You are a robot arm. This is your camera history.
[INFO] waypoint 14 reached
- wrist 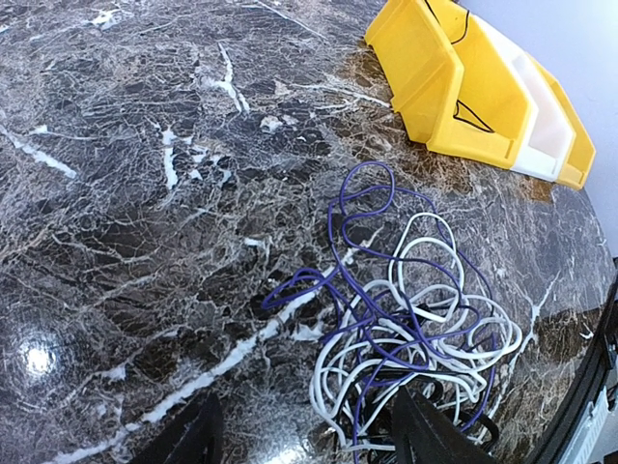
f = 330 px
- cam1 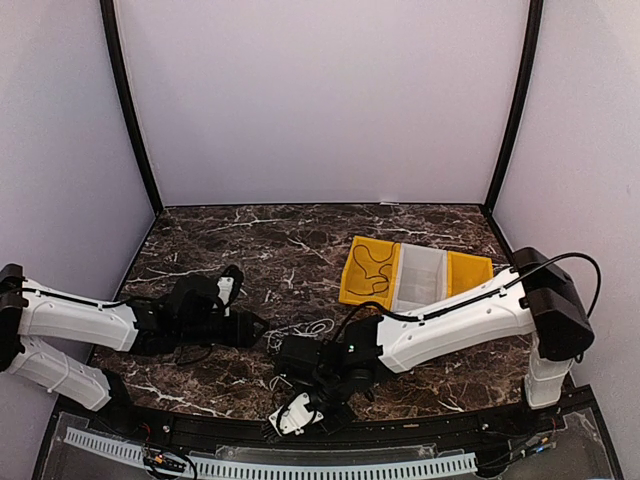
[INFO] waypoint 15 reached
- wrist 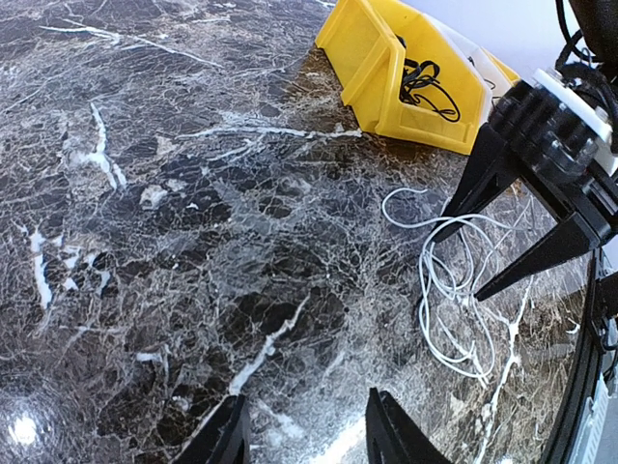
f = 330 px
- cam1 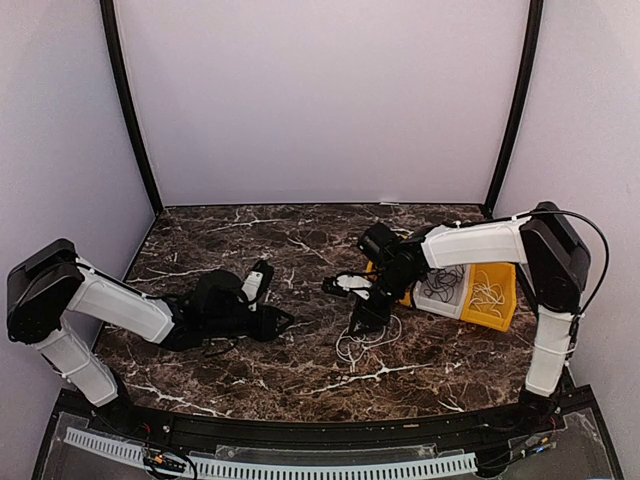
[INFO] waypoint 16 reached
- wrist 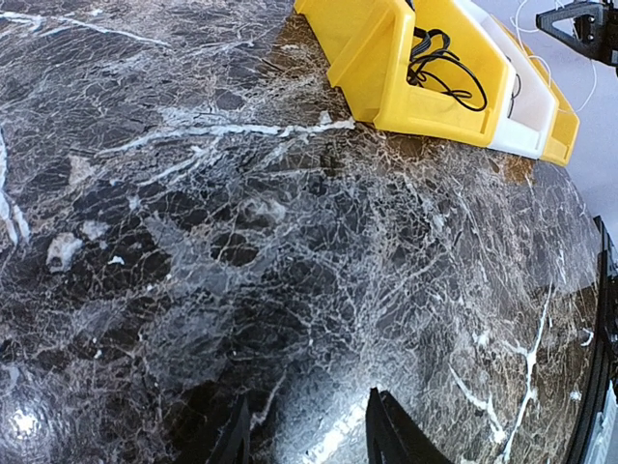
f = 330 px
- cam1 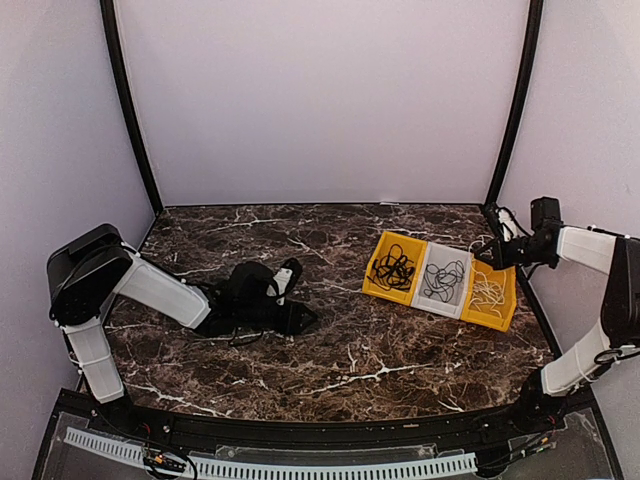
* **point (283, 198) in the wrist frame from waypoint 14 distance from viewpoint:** 0.189 m
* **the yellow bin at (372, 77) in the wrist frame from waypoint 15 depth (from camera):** 0.238 m
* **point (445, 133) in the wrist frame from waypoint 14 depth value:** 0.219 m
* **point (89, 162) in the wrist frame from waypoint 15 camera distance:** 0.154 m
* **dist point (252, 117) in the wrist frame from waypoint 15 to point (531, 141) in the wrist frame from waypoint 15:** 0.180 m
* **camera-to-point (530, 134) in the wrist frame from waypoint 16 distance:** 0.254 m
